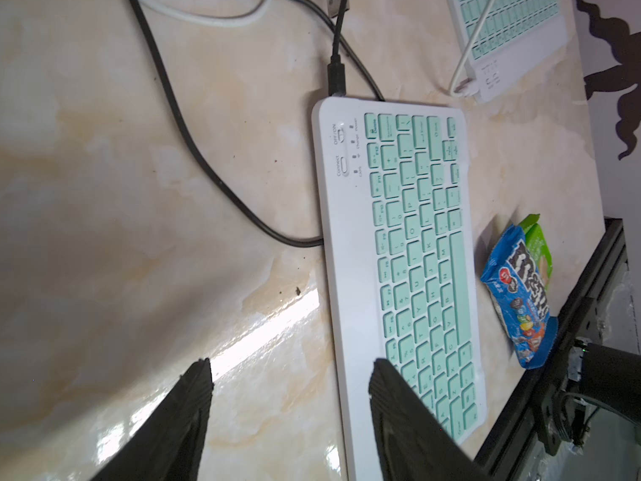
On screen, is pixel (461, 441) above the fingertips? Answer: no
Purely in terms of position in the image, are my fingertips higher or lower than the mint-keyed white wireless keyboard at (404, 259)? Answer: lower
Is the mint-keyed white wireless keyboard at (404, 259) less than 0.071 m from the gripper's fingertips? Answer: no
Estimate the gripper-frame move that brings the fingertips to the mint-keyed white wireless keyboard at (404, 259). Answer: 0.080 m to the right, 0.023 m down, 0.097 m forward
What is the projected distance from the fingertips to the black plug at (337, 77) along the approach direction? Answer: 0.114 m
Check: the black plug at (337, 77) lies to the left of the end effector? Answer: no
